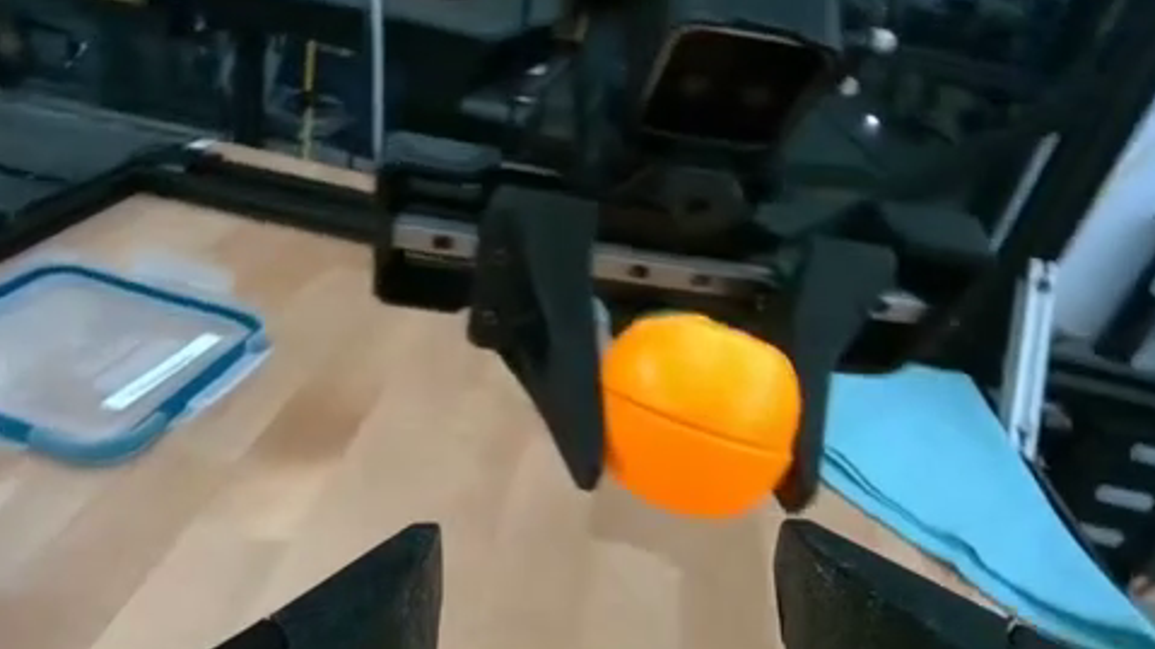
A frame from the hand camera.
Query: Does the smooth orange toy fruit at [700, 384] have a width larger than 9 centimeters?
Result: No
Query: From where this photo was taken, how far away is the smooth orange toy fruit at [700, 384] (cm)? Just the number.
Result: 18.6
